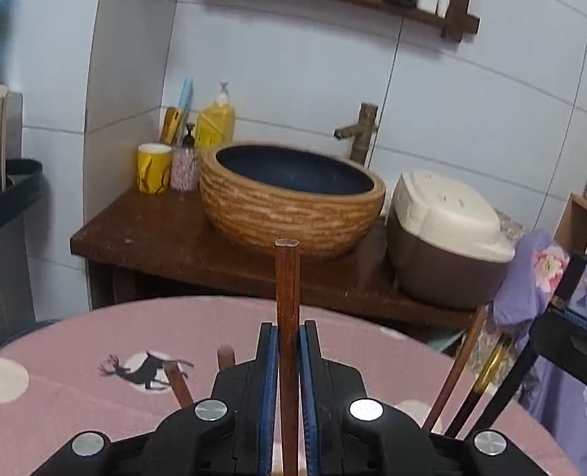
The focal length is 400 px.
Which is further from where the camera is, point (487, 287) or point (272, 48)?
point (272, 48)

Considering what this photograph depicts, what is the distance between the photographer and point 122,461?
0.223ft

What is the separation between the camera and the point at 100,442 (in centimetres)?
6.5

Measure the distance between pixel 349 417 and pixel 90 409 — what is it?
388 mm

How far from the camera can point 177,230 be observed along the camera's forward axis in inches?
30.21

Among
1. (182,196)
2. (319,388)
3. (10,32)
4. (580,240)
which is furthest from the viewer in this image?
(580,240)

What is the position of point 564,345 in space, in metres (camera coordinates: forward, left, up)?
(0.118, -0.100, -0.040)

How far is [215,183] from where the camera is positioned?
0.699 meters

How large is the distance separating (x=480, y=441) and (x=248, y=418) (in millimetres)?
49

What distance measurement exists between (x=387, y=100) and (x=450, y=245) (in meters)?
0.526

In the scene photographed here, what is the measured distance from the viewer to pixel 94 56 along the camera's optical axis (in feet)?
1.951

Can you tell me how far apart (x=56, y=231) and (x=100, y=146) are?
0.659 feet

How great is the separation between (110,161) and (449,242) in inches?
26.94

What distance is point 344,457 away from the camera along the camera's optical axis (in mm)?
69

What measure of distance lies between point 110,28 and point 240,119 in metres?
0.455

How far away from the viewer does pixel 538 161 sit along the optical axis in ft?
3.352

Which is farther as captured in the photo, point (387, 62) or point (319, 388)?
point (387, 62)

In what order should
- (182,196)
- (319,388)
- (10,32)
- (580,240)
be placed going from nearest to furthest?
(319,388) → (10,32) → (182,196) → (580,240)

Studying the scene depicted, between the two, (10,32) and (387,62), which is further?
(387,62)

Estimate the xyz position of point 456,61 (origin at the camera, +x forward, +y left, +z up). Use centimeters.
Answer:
(92.3, -43.7, 46.9)

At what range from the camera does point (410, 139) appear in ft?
3.356

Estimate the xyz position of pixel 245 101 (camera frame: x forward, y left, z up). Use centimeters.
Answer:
(99.6, 12.6, 35.8)

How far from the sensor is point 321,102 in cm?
99.3
